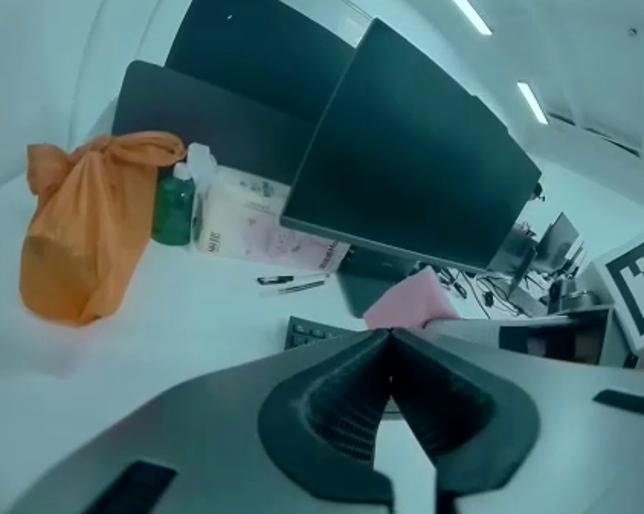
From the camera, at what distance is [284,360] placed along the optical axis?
3.45 inches

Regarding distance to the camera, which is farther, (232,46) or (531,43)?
(531,43)

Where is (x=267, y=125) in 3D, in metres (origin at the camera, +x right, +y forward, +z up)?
(-0.105, 0.375, 0.225)

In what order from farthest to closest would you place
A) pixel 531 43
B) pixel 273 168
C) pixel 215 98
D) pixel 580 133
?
pixel 580 133 → pixel 531 43 → pixel 273 168 → pixel 215 98

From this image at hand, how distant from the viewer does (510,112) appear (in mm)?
2797

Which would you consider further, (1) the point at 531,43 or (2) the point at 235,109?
(1) the point at 531,43

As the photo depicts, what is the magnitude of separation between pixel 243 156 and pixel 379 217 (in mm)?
265

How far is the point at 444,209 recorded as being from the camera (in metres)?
0.387

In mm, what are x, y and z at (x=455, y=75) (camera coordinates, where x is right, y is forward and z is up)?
(1804, 2308, 2638)

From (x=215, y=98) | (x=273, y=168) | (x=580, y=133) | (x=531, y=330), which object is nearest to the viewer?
(x=531, y=330)

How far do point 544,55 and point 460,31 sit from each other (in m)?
1.342

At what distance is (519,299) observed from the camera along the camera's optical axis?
766 millimetres

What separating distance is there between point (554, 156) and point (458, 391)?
17.053 feet

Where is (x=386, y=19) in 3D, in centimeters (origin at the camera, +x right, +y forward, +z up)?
(56.8, 176.7, 275.8)

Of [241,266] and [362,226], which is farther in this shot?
[241,266]

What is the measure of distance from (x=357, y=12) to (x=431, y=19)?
41.54 inches

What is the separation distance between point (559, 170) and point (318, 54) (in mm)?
4856

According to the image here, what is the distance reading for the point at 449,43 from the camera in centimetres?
199.4

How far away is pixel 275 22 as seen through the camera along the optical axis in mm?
334

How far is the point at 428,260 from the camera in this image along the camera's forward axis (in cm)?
44.7

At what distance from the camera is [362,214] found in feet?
1.187

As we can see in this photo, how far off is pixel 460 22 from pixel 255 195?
12.661ft

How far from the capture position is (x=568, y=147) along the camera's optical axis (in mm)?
2332
